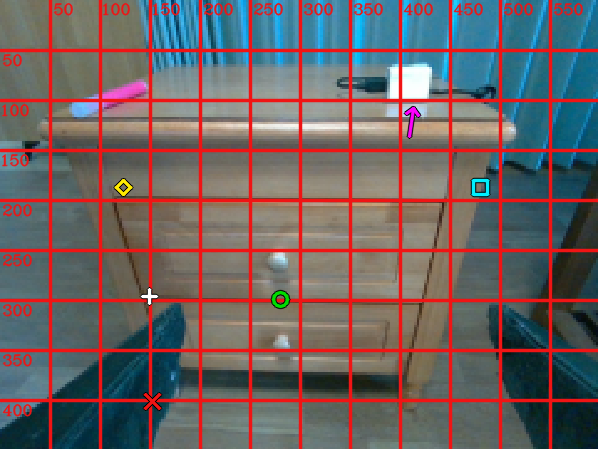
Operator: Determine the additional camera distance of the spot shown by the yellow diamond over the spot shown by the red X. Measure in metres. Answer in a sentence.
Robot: My estimate is 0.332 meters.
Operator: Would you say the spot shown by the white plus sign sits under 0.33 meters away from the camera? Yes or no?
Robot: no
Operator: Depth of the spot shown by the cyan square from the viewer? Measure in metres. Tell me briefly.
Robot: Estimated at 0.400 meters.
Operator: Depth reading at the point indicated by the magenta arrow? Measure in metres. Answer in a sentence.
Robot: It's about 0.398 meters away.
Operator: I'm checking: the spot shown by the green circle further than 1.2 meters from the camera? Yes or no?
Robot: no
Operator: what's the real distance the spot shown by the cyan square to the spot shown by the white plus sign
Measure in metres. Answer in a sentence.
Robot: They're about 0.436 meters apart.
